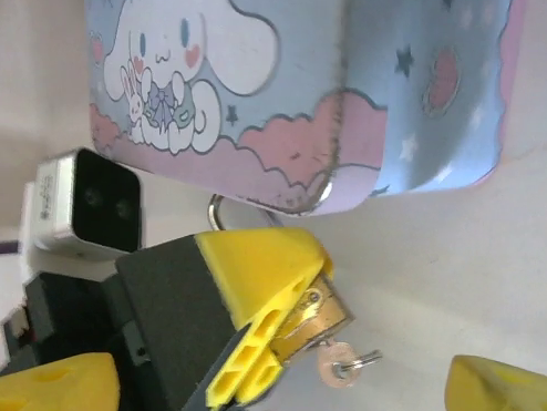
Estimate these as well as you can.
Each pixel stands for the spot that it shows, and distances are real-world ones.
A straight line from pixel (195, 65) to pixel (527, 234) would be 11 cm long.
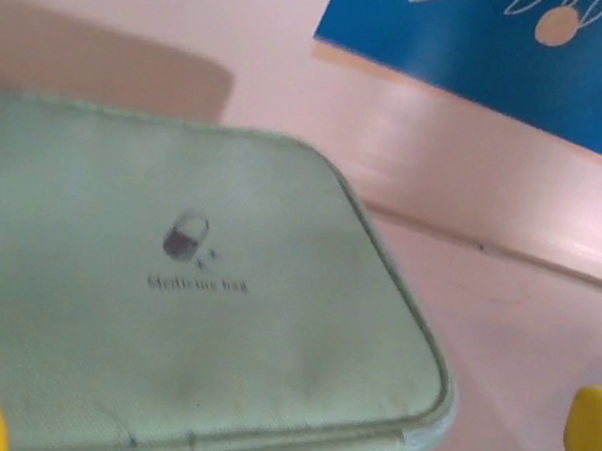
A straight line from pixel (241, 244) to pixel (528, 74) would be 35 cm long.
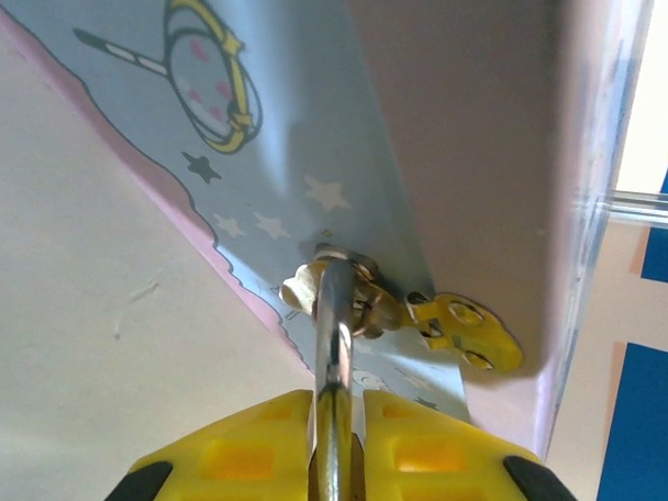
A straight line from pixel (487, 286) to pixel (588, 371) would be 69 cm long.
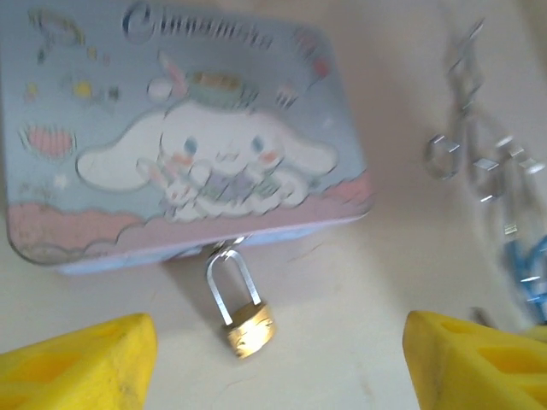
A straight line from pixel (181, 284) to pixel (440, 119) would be 33 cm long.
